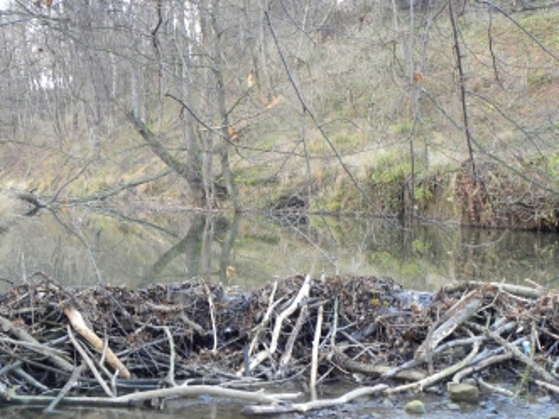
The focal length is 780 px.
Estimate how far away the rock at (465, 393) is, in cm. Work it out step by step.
Edges: (447, 391), (480, 394)
Real size ≈ 22.9 cm
Apparent size = sqrt((480 - 447)^2 + (394 - 391)^2) = 33 px
Depth = focal length * real size / apparent size = 780 * 22.9 / 33 = 541.3 cm
